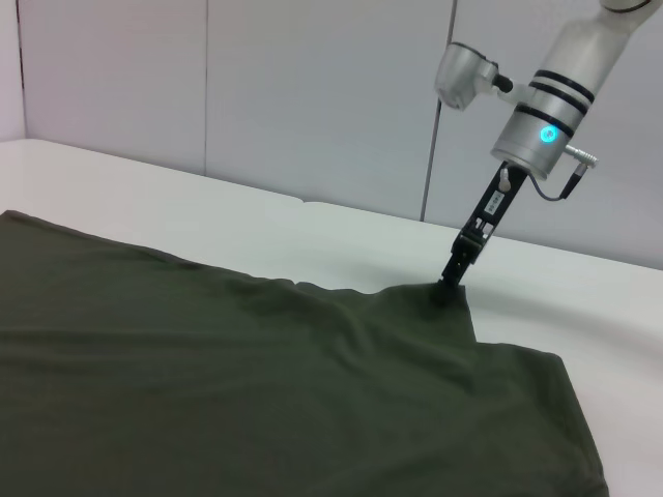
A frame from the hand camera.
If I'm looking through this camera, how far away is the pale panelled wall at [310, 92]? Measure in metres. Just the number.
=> 0.907
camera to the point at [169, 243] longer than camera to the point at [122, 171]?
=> no
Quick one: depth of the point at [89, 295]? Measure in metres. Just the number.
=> 0.579
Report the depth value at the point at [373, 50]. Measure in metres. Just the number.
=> 0.853
